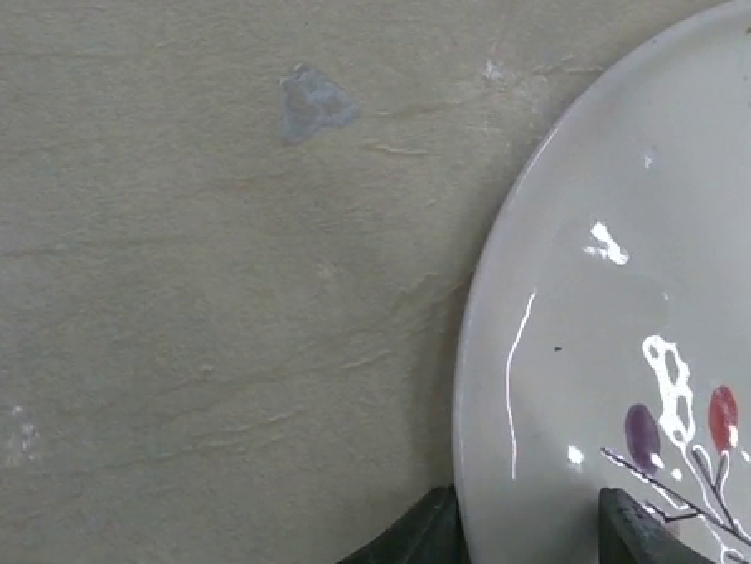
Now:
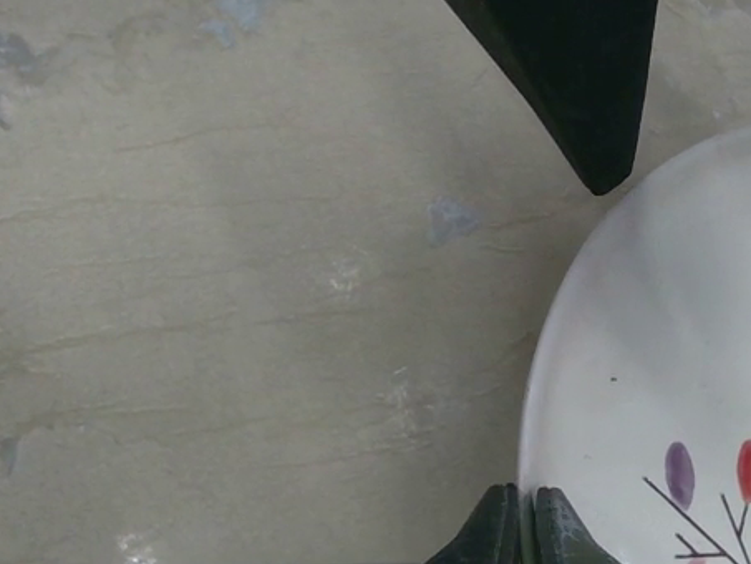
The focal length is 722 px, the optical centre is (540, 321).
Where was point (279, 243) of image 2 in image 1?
[38, 126]
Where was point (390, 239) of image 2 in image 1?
[221, 128]
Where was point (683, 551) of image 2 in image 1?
out of view
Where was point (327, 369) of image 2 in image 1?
[122, 328]
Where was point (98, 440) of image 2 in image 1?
out of view
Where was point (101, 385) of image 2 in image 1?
out of view
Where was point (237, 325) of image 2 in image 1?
out of view
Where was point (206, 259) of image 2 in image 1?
out of view
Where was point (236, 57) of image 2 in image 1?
out of view
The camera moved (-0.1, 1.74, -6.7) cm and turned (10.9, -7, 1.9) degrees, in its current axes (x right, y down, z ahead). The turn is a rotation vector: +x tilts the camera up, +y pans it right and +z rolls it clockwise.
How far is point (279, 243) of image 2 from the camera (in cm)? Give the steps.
In image 1: (38, 126)
Lens distortion: small
With the camera's turn undone = (38, 126) rotated by (-10.9, 7, -1.9) degrees = (168, 290)
Parallax in x = 168 - 279 = -111 px
Pixels from centre = 168 - 540 = -372 px
Depth = (focal length * move right - pixels from centre * move ahead) / parallax = (722 * (-0.1) - (-372) * (-6.7)) / (-111) = (-72.2 - 2492.4) / (-111) = -2564.6 / (-111) = 23.1 cm
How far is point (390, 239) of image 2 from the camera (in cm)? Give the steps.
In image 1: (221, 128)
Lens distortion: small
With the camera's turn undone = (221, 128) rotated by (-10.9, 7, -1.9) degrees = (326, 283)
Parallax in x = 326 - 390 = -64 px
Pixels from centre = 326 - 540 = -214 px
Depth = (focal length * move right - pixels from centre * move ahead) / parallax = (722 * (-0.1) - (-214) * (-6.7)) / (-64) = (-72.2 - 1433.8) / (-64) = -1506 / (-64) = 23.5 cm
